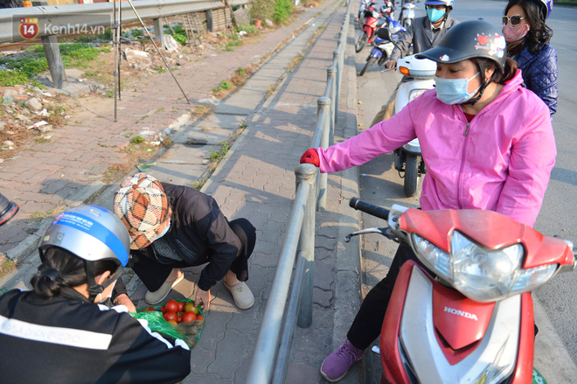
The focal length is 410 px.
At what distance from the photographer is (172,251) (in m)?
2.64

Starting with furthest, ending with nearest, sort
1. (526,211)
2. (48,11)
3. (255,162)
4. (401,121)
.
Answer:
(48,11), (255,162), (401,121), (526,211)

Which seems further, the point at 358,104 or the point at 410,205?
the point at 358,104

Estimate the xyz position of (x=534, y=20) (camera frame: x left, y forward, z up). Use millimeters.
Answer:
(-1752, 2908, 1220)

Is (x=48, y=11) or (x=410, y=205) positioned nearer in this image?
(x=410, y=205)

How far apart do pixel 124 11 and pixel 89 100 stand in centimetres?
254

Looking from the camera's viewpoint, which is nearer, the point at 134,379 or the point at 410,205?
the point at 134,379

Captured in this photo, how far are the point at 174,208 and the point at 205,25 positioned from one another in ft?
40.8

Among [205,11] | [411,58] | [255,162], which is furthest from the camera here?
[205,11]

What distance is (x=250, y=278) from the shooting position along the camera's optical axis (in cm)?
311

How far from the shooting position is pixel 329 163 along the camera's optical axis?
230 cm

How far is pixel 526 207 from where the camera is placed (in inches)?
70.8

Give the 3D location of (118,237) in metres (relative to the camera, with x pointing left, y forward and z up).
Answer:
(0.69, 1.67, -0.19)

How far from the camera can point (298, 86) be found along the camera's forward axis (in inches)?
338

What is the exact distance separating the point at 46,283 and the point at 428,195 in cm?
172

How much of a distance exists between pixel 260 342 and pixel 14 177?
4.47 metres

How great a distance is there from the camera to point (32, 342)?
4.44ft

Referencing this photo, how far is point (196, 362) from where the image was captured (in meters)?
2.45

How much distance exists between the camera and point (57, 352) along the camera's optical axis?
1356mm

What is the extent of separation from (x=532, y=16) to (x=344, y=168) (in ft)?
6.18

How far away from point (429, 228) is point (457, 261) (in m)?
0.14

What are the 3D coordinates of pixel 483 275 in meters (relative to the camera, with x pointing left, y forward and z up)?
(-0.63, 1.32, -0.27)

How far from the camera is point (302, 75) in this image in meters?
9.50
